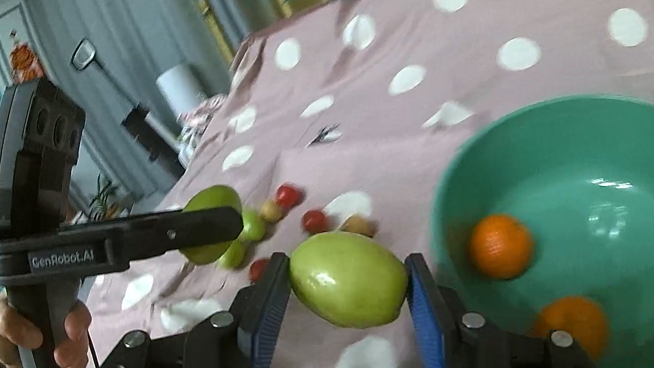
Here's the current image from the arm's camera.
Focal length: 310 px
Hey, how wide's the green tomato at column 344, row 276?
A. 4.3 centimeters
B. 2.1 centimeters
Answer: A. 4.3 centimeters
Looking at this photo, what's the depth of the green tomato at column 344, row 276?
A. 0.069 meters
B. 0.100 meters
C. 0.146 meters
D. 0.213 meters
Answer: B. 0.100 meters
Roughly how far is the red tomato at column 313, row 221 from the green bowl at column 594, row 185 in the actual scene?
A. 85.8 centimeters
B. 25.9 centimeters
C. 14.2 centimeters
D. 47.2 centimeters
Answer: B. 25.9 centimeters
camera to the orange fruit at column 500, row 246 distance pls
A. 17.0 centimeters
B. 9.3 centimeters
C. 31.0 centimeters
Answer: A. 17.0 centimeters
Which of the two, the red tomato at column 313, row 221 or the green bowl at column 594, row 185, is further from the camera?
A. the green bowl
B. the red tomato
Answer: B. the red tomato
